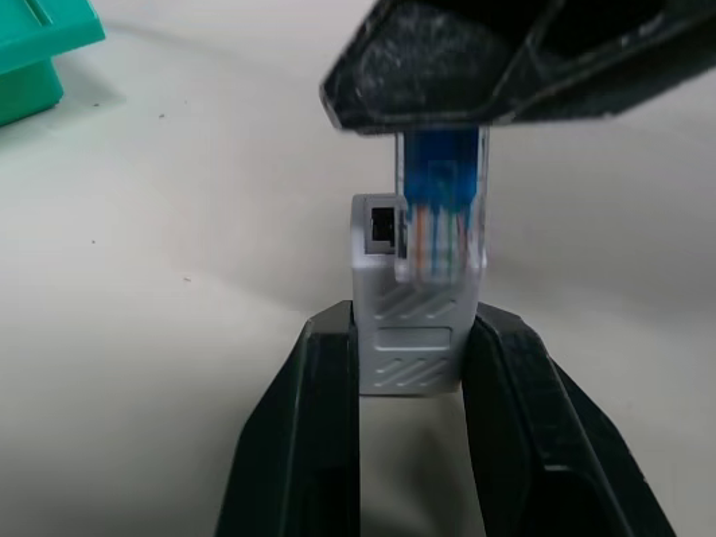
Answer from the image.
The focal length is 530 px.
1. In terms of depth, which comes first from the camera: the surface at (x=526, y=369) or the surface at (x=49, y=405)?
The surface at (x=526, y=369), I think.
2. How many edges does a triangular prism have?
Nine edges
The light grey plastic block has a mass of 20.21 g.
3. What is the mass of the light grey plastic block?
The light grey plastic block has a mass of 20.21 g.
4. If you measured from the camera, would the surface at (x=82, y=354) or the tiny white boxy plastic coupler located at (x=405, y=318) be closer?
the tiny white boxy plastic coupler located at (x=405, y=318)
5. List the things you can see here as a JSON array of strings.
["black gripper jaws", "light grey plastic block with a socket", "clear plug with coloured wires", "black part at the top", "green object", "pale surface"]
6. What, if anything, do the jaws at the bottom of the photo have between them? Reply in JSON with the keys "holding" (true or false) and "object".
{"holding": true, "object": "small light grey plastic block with a square socket"}
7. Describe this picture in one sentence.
Black gripper jaws hold a small light grey plastic block with a socket, while a clear plug with coloured wires and a blue part hangs from a black part above, over a pale surface with a green object in the corner.
